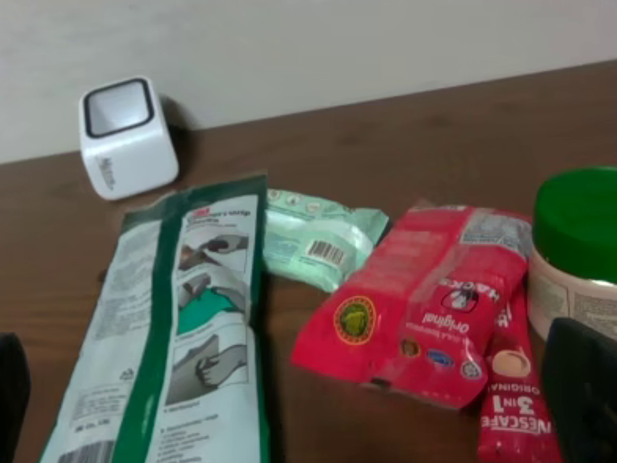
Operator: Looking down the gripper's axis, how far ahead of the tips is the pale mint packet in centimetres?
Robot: 24.6 cm ahead.
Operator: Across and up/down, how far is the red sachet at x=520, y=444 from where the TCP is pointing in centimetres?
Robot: Correction is 10.8 cm right and 12.7 cm down.
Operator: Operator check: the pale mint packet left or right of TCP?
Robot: Easy: right.
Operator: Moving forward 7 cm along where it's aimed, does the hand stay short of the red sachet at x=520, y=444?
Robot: Yes.
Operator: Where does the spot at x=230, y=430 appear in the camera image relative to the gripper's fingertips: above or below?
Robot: In the camera image, the spot at x=230, y=430 is below the gripper's fingertips.
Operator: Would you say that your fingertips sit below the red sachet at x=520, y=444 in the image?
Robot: No.
